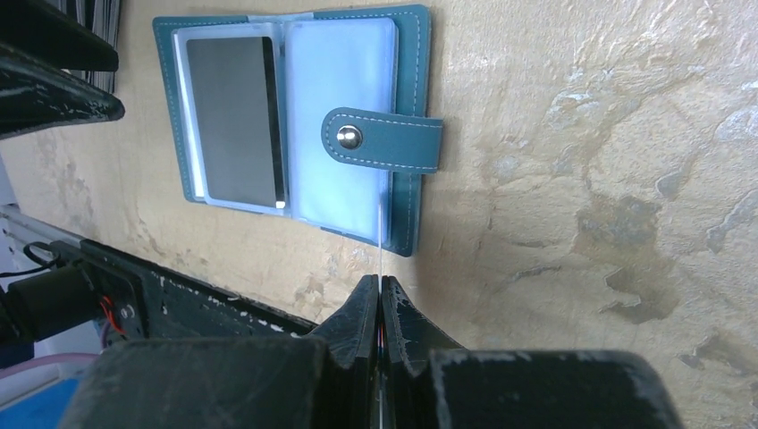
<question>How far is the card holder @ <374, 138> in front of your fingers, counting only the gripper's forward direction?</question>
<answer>Looks like 0.04 m.</answer>
